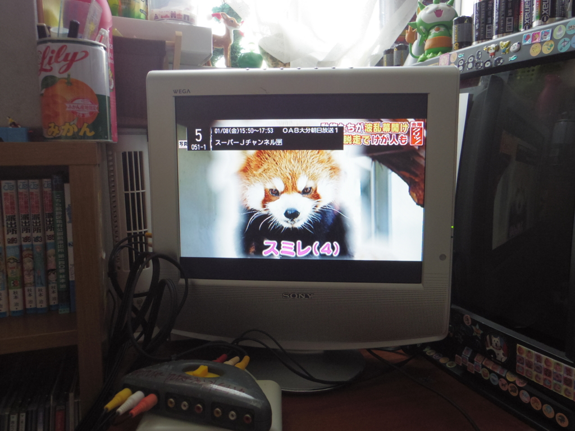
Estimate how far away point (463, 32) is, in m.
0.63
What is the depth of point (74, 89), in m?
0.50
